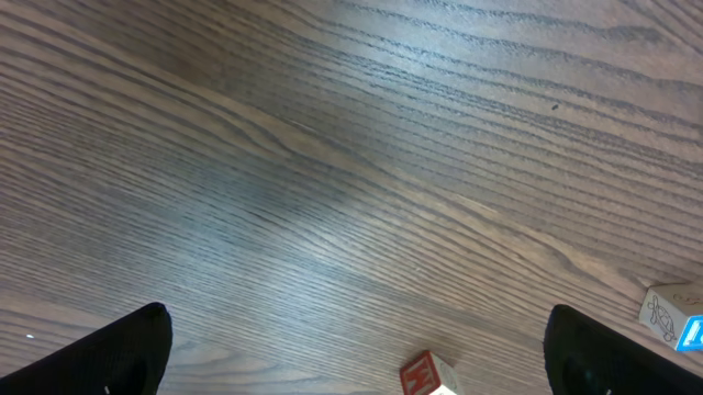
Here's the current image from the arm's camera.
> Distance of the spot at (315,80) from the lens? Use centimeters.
17.5cm
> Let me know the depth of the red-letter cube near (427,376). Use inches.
9.5in
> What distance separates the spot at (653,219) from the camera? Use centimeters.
22.6cm
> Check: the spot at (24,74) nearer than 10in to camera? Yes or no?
yes
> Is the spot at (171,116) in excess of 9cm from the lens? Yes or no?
yes
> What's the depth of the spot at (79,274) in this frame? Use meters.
0.207m
